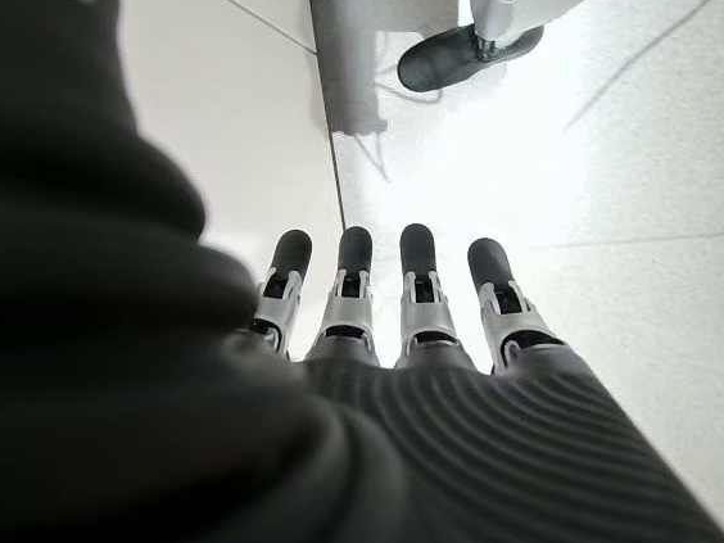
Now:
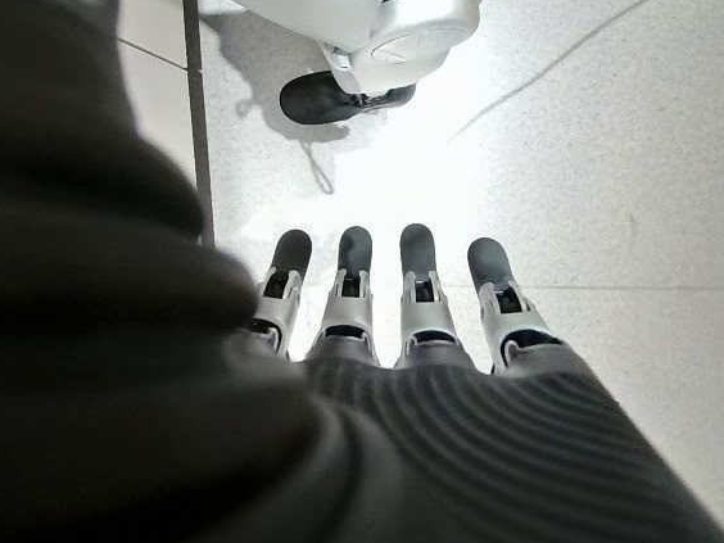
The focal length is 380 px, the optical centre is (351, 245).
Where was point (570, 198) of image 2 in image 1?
out of view
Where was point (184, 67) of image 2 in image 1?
[312, 51]
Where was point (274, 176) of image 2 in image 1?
[394, 149]
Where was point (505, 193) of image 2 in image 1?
[658, 133]
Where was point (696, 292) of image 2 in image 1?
out of view
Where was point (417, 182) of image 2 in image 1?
[550, 135]
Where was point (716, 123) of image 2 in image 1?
out of view
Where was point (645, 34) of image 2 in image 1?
out of view
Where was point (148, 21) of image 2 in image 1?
[284, 9]
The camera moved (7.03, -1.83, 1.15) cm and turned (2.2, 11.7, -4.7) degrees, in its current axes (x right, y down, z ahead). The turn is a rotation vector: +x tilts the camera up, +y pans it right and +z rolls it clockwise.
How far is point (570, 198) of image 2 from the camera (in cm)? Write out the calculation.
Match in image 1: out of view, so can't triangulate
Depth ≈ 51.0 cm
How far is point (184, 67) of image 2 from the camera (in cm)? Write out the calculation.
Match in image 1: (312, 51)
Lens distortion: small
With the camera's turn undone = (312, 51) rotated by (-2.2, -11.7, 4.7) degrees = (249, 56)
Disparity in x = 249 - 184 = 65 px
Pixels from centre = 249 - 351 = -102 px
Depth = (focal length × move right - pixels from centre × move ahead) / disparity = (380 × 7.03 - (-102) × 1.15) / 65 = (2671.4 - (-117.3)) / 65 = 2788.7 / 65 = 42.9 cm
